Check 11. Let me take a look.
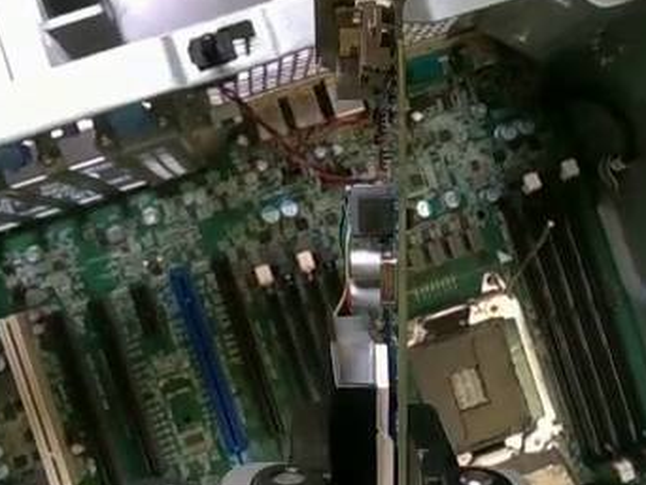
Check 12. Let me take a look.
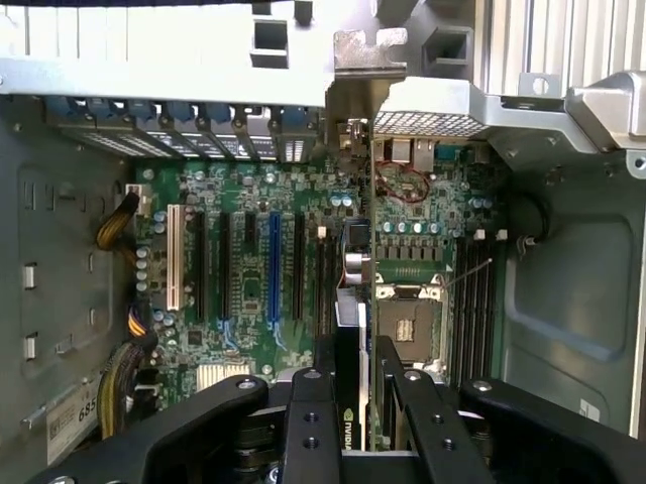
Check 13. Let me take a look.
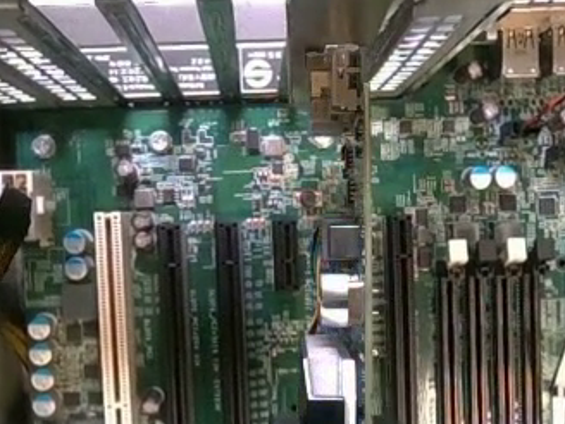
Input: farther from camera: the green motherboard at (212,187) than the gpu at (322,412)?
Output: yes
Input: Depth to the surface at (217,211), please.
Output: 10 inches
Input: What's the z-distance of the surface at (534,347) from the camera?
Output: 10 inches
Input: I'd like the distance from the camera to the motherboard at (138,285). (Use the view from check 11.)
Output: 14 inches
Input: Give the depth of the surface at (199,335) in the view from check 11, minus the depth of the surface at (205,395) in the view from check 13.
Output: 4 inches
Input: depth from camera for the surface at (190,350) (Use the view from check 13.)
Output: 10 inches
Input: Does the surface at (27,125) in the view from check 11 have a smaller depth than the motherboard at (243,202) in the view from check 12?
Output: yes
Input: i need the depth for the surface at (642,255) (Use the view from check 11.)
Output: 14 inches
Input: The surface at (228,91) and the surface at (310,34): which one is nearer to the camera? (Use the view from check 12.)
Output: the surface at (228,91)
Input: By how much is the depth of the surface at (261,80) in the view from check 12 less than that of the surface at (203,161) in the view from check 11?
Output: 6 inches
